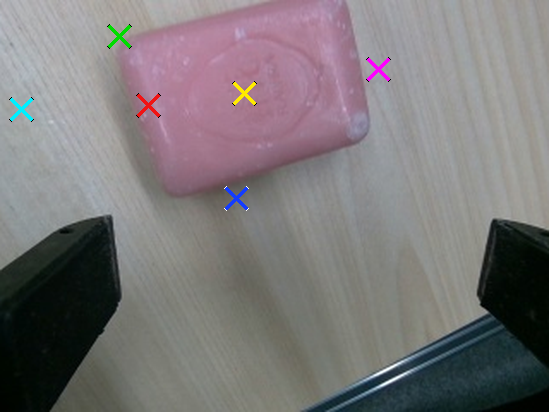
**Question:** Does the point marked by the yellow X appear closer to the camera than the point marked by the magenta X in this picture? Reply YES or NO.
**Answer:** YES

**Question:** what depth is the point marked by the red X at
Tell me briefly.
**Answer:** Approximately 0.113 m.

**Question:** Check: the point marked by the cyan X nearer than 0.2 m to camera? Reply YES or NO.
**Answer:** YES

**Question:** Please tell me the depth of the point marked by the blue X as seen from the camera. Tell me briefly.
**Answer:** Maybe 0.153 m.

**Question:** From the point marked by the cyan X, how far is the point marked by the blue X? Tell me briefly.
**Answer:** 0.084 m

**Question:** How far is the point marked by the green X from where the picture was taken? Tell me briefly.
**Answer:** Roughly 0.132 m from the viewpoint.

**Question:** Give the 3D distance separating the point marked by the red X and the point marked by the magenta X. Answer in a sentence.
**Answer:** That's roughly 0.095 m.

